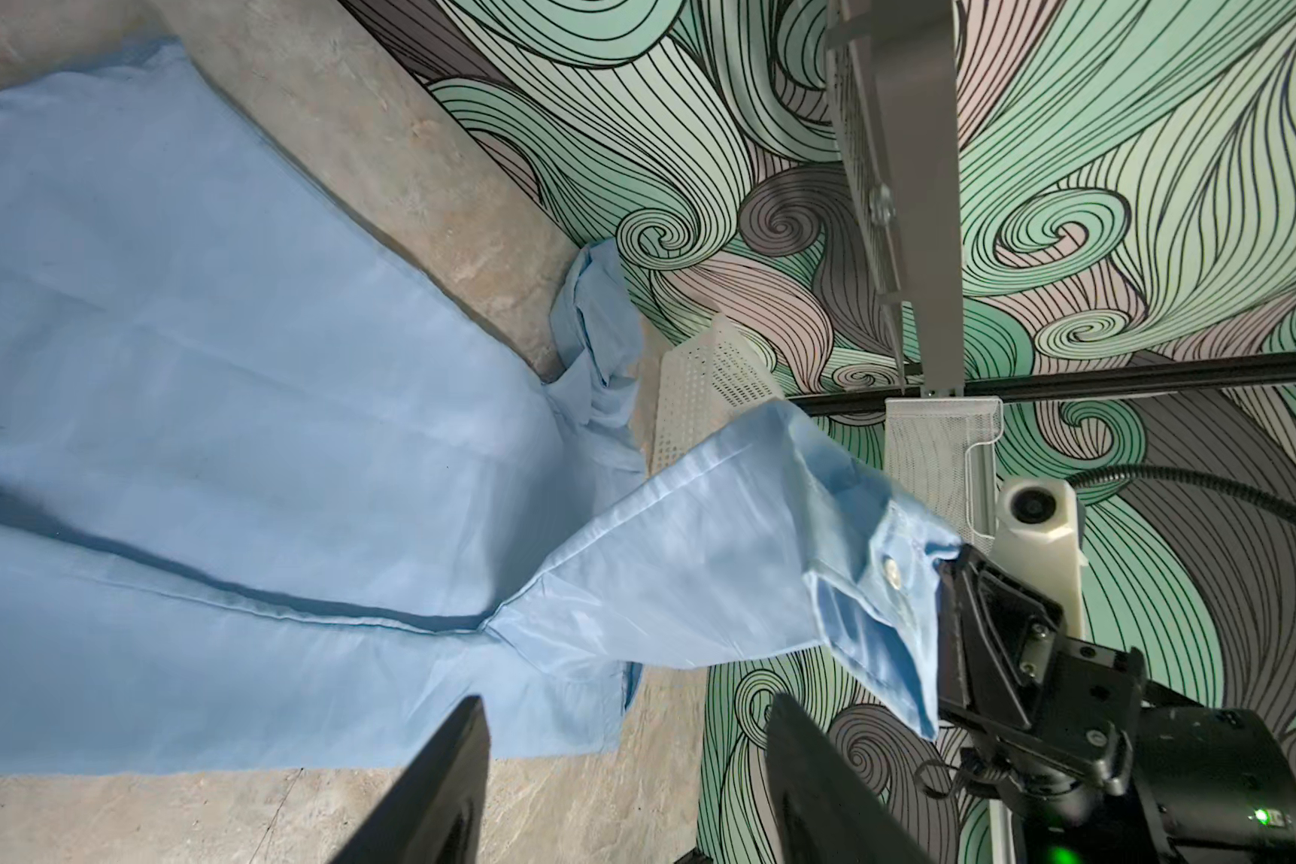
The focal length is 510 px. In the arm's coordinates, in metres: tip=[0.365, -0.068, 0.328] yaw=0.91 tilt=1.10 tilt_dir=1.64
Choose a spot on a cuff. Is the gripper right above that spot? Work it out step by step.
Cuff: at (877, 586)
Spot straight below the gripper: (125, 590)
Offset right in the image ≈ 0.134 m
Offset up in the image ≈ 0.010 m
Image right, in the arm's axes = (cos(yaw), sin(yaw)) = (cos(0.91), sin(0.91)) = (0.614, 0.790)
Image up, in the arm's axes = (-sin(yaw), cos(yaw)) = (-0.790, 0.614)
Move = offset right · image right + offset up · image up = 0.134 · (0.614, 0.790) + 0.010 · (-0.790, 0.614) = (0.074, 0.112) m
Goal = tip + move = (0.365, -0.068) + (0.074, 0.112) = (0.439, 0.044) m
Distance to move = √(0.074² + 0.112²) = 0.134 m
Lined up (within 0.02 m)? 0.134 ≥ 0.02, so no
